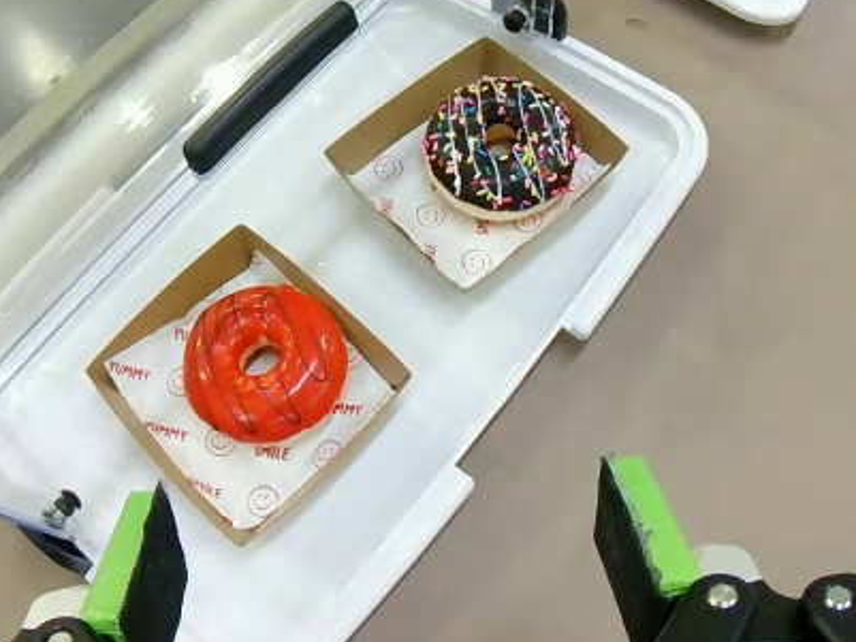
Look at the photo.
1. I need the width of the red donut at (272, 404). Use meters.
About 0.090 m.
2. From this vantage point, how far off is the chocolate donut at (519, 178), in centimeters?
About 44.6 cm.
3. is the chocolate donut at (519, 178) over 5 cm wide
Yes.
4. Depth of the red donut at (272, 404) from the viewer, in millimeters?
About 399 mm.
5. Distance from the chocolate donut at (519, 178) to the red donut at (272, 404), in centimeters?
About 19.2 cm.
